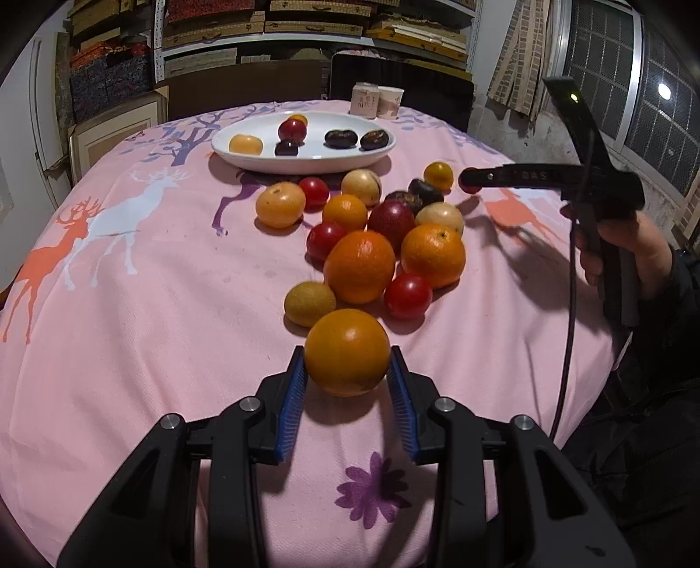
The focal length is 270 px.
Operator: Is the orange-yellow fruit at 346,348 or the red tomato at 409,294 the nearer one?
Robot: orange-yellow fruit
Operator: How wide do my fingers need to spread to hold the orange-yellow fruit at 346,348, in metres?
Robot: 0.035
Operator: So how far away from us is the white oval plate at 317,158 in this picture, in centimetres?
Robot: 24.5
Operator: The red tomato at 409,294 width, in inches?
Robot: 1.0
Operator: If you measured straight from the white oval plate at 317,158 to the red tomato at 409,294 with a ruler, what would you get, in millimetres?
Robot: 174
